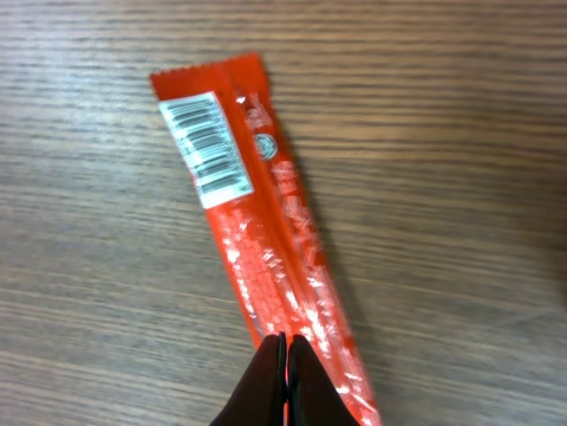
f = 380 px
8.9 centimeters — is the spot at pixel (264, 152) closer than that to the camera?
No

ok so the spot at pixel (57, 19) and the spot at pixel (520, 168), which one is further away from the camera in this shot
spot at pixel (57, 19)

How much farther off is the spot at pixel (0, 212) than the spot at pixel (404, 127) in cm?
2.6

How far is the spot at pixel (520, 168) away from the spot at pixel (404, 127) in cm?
3.6

